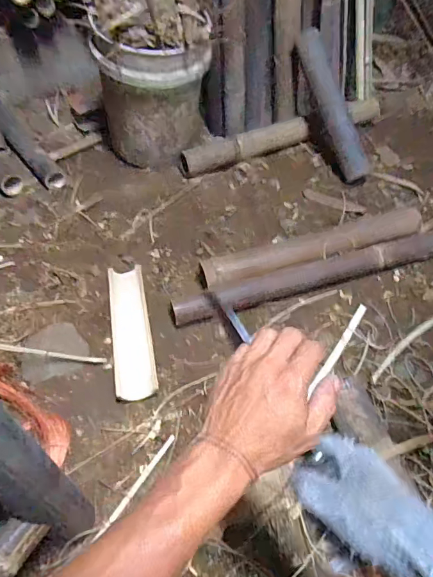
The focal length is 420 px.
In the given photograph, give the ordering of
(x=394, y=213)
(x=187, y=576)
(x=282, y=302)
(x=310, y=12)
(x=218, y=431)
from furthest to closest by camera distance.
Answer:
1. (x=310, y=12)
2. (x=394, y=213)
3. (x=282, y=302)
4. (x=187, y=576)
5. (x=218, y=431)

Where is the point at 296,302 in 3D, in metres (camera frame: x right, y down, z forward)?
(0.182, 0.031, 0.964)

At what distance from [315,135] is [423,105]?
50.0 cm

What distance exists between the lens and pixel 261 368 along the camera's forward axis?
1.115ft

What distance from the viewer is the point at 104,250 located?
1.068 m

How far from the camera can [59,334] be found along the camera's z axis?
0.897 metres

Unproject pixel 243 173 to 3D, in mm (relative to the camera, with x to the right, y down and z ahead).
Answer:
(79, -341, 1253)

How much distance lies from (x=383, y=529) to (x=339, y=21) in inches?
55.02

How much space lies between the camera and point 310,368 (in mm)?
343

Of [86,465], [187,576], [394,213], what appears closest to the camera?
[187,576]

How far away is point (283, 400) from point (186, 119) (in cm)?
105.8

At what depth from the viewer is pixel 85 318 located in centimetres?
93.5

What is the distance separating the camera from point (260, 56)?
1.227m

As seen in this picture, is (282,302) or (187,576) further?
(282,302)

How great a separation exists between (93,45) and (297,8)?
58.6 centimetres

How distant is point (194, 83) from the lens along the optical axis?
1100 millimetres

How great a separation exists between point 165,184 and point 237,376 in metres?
0.967

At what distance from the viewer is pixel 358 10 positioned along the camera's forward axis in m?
1.308

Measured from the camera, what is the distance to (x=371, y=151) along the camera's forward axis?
1329 millimetres

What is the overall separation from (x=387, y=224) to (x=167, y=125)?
0.646m

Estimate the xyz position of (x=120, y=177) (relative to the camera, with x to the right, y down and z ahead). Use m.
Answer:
(-0.278, -0.322, 1.228)

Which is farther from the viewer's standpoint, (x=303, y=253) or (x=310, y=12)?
(x=310, y=12)
